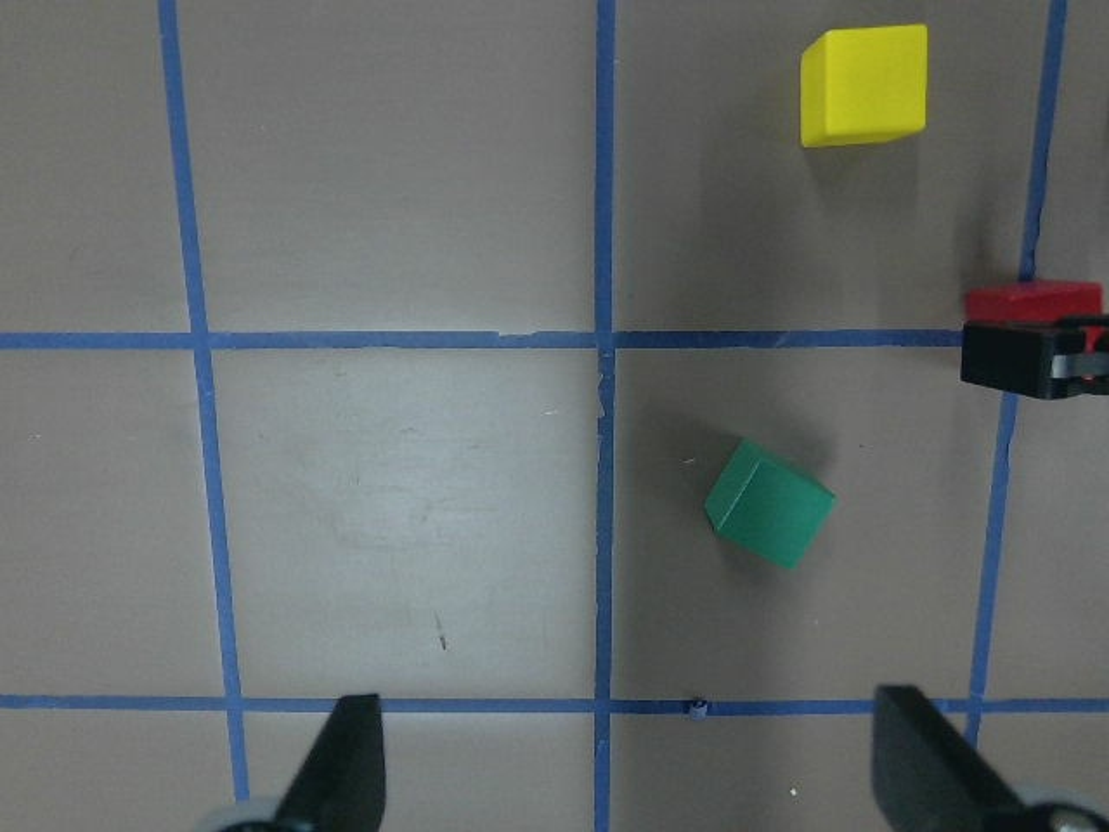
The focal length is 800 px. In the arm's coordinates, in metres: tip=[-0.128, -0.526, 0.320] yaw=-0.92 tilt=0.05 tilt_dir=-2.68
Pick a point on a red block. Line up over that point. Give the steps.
Red block: pixel (1045, 302)
Where the gripper would land: (588, 426)
Error right in the image ≈ 0.236 m
Error up in the image ≈ 0.068 m
Image right, in the arm's axes = (cos(yaw), sin(yaw)) = (cos(-0.92), sin(-0.92)) = (0.606, -0.796)
Image up, in the arm's axes = (-sin(yaw), cos(yaw)) = (0.796, 0.606)
Move = error right × image right + error up × image up = 0.236 × (0.606, -0.796) + 0.068 × (0.796, 0.606) = (0.197, -0.147) m
Goal = tip + move = (-0.128, -0.526) + (0.197, -0.147) = (0.069, -0.673) m
Distance to move = √(0.197² + (-0.147)²) = 0.246 m
Lined up before moving (within 0.02 m)? 0.246 ≥ 0.02, so no
